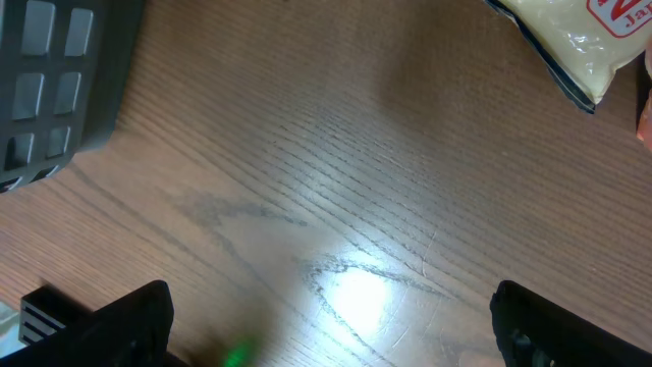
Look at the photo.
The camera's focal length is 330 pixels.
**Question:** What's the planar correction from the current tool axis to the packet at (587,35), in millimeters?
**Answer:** Go 105 mm to the right and 68 mm up.

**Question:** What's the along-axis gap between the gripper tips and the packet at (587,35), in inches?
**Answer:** 2.9 in more.

